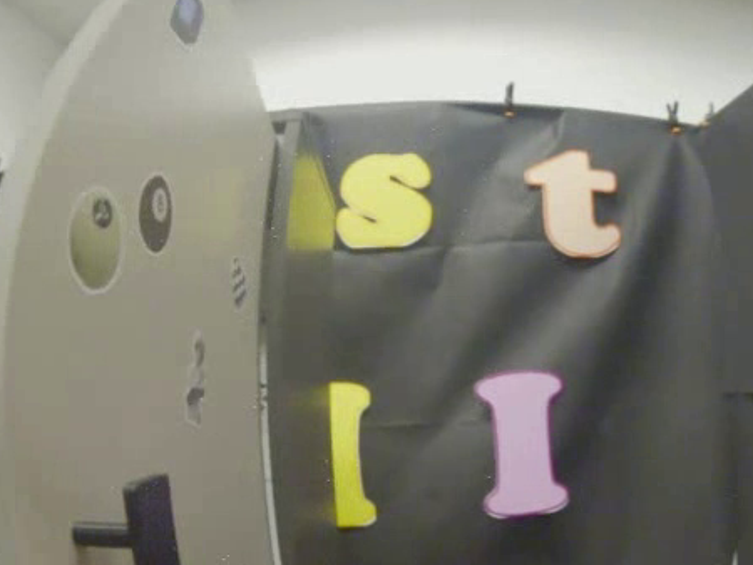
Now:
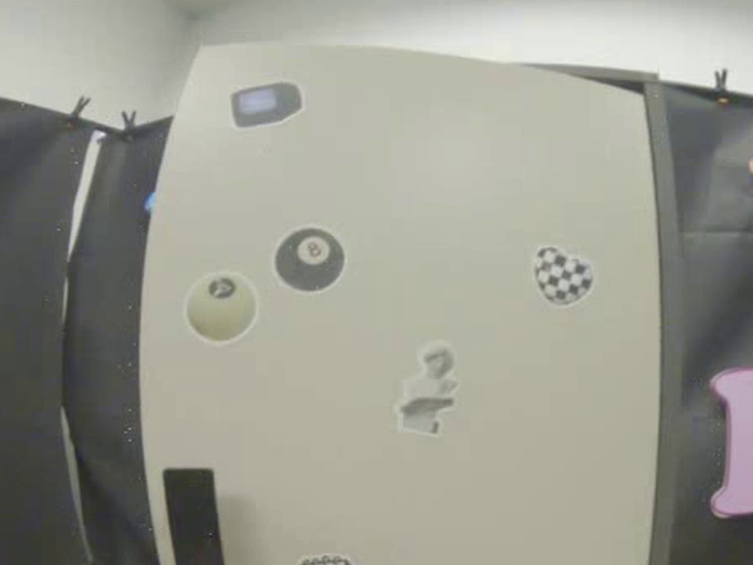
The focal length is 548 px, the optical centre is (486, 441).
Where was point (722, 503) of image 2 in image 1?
[495, 505]
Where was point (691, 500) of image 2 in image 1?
[466, 504]
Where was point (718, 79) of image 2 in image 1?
[507, 93]
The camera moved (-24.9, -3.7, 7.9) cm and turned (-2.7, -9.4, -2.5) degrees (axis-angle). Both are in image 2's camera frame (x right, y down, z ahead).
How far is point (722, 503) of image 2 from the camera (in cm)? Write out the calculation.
In image 1: (495, 505)
Lens distortion: too large to triangulate
Depth by eye ≈ 95.0 cm
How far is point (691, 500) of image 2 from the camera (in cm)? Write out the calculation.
In image 1: (466, 504)
Lens distortion: too large to triangulate
Depth by eye ≈ 96.2 cm
